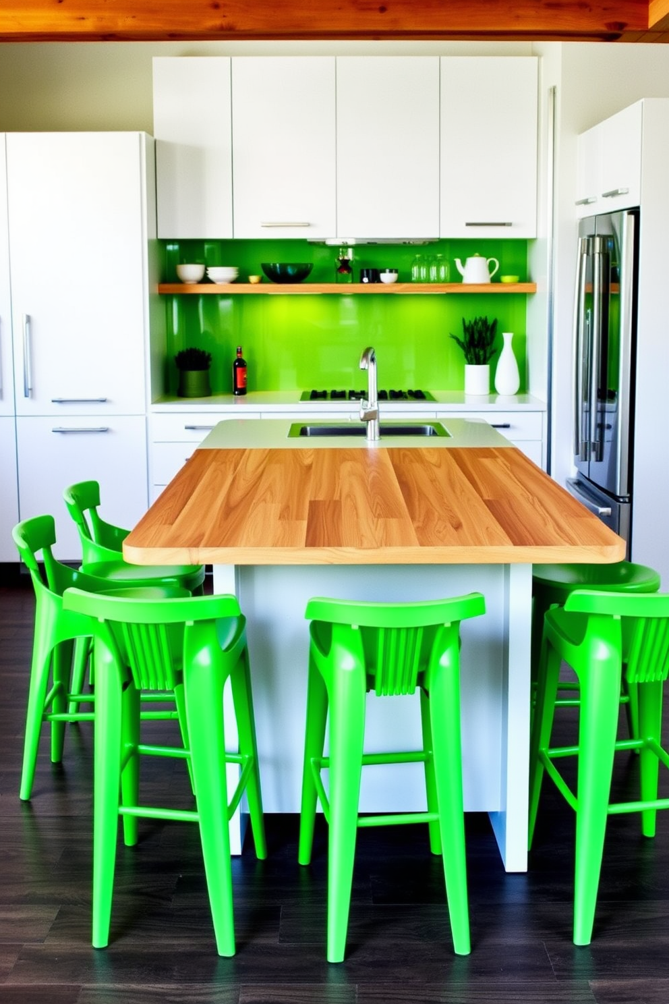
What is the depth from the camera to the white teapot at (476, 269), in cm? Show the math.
Edge pixels: (455, 265), (499, 265)
Real span across the view ≈ 22.9 cm
Apparent span = 499 - 455 = 44 px
Focal length ≈ 1130 px
Depth = focal length × real span / apparent span = 1130 × 22.9 / 44 = 588.1 cm
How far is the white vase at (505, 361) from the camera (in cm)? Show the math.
Edge pixels: (507, 332), (507, 397)
Real span across the view ≈ 33.3 cm
Apparent span = 397 - 332 = 65 px
Depth = focal length × real span / apparent span = 1130 × 33.3 / 65 = 578.9 cm
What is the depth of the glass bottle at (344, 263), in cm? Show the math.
Edge pixels: (344, 247), (344, 283)
Real span across the view ≈ 19.4 cm
Apparent span = 283 - 247 = 36 px
Depth = focal length × real span / apparent span = 1130 × 19.4 / 36 = 608.9 cm
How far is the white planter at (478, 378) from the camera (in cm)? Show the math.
Edge pixels: (477, 364), (477, 396)
Real span across the view ≈ 16.9 cm
Apparent span = 396 - 364 = 32 px
Depth = focal length × real span / apparent span = 1130 × 16.9 / 32 = 596.8 cm
